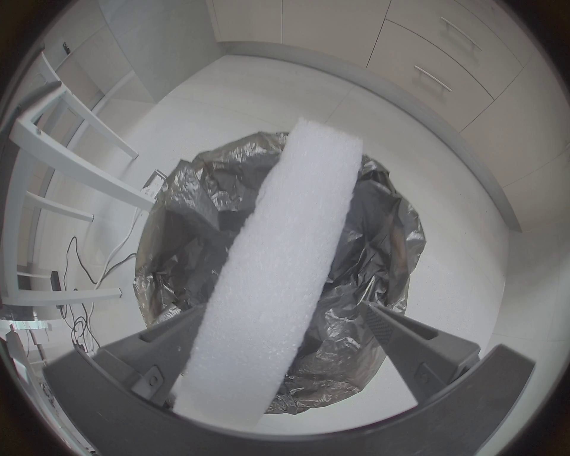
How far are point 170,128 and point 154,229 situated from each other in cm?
60.3

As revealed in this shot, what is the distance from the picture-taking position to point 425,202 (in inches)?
14.97

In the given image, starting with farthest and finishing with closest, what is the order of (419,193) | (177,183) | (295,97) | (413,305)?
1. (295,97)
2. (419,193)
3. (413,305)
4. (177,183)

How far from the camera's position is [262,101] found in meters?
0.455

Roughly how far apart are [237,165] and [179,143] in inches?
19.86

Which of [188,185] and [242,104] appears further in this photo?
[242,104]

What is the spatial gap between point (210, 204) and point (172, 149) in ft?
1.651

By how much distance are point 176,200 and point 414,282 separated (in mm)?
522

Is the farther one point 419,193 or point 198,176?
point 419,193

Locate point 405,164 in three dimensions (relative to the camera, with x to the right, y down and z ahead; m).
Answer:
(0.404, -0.213, 0.407)

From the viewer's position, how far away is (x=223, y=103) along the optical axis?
456 mm

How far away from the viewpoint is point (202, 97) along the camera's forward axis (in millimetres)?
468

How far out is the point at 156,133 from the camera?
434 millimetres

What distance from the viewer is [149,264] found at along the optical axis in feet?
0.322

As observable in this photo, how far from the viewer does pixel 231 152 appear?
10.7 cm

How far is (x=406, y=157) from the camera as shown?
1.356 feet

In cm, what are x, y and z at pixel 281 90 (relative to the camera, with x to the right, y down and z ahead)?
(-1.0, -52.6, 47.0)

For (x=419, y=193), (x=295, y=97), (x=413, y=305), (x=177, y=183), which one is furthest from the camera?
(x=295, y=97)

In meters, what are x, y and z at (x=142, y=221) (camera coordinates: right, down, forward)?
(-0.411, -0.018, 0.346)

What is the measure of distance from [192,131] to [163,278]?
53.5cm

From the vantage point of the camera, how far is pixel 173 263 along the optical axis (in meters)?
0.122

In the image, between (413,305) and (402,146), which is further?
(402,146)

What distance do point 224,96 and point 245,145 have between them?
608 mm
